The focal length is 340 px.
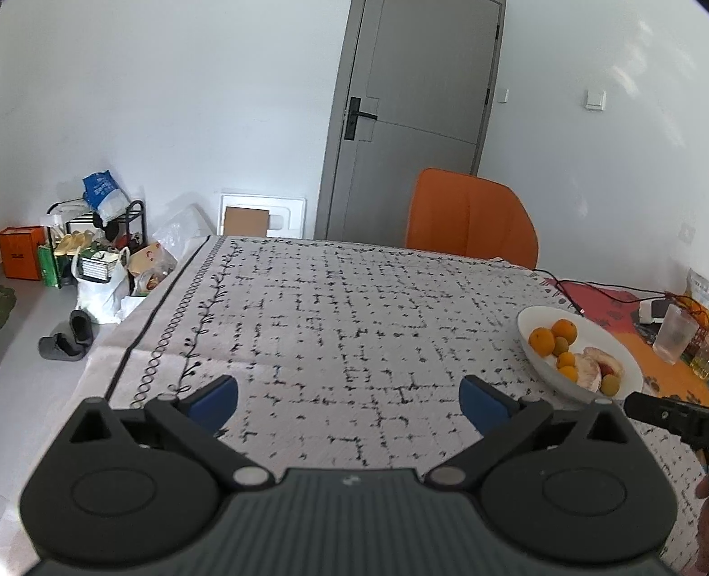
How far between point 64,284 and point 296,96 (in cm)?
177.9

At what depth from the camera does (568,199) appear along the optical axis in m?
1.116

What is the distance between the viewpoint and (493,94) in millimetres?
1599

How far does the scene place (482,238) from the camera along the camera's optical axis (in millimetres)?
973

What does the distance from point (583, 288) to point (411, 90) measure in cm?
139.6

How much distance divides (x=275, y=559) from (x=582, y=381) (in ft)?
1.349

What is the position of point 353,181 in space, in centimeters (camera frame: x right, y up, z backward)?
(-0.3, 57.4, -176.0)

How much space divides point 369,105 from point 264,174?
2.183ft

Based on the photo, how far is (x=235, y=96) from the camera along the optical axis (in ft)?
4.765

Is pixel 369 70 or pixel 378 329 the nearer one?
pixel 378 329

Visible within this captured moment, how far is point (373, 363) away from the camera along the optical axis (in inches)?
13.32

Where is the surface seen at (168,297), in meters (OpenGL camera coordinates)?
(-0.232, -0.010, -0.374)

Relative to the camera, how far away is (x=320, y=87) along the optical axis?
4.932 feet

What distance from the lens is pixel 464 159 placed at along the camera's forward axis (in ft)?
5.863

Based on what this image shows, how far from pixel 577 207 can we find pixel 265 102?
5.009ft

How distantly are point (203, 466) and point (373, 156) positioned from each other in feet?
5.967

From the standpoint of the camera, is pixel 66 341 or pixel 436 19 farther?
pixel 436 19

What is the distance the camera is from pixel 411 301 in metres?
0.465

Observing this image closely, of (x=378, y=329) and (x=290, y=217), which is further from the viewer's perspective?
(x=290, y=217)

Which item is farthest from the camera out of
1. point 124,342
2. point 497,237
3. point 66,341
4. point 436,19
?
point 436,19

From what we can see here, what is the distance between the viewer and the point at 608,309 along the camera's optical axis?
62.0 cm

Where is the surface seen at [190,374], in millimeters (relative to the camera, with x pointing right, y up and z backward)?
(-149, -78, -273)

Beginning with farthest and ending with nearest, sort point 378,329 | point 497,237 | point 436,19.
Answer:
point 436,19, point 497,237, point 378,329
